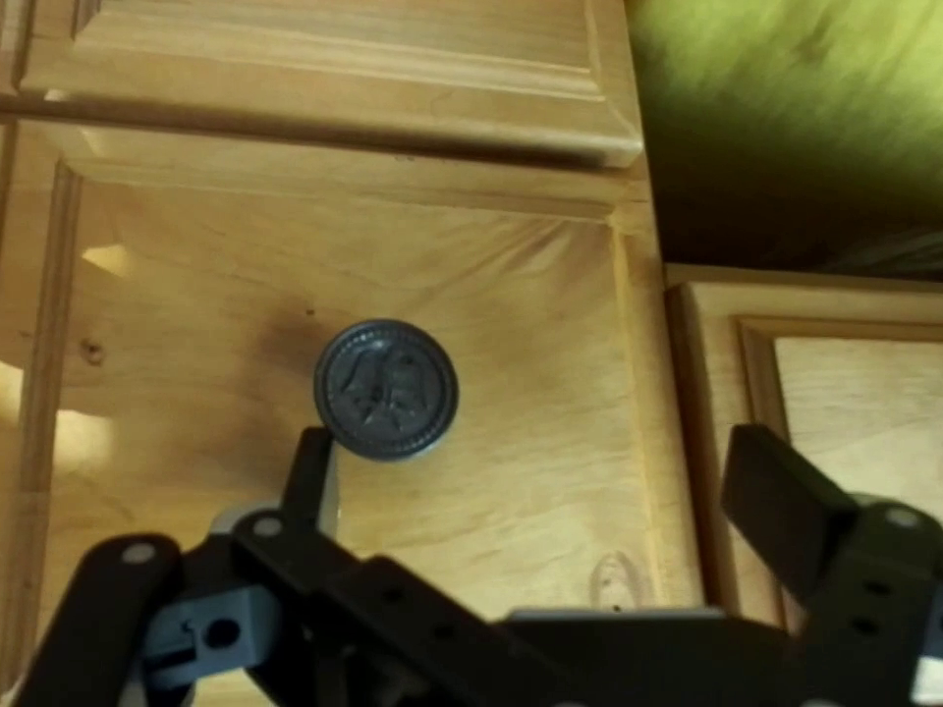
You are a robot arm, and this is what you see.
- grip width for the dark round knob (centimetres): 3
- distance from the topmost drawer near (x=434, y=75) to the dark round knob near (x=386, y=384) (centimetres): 10
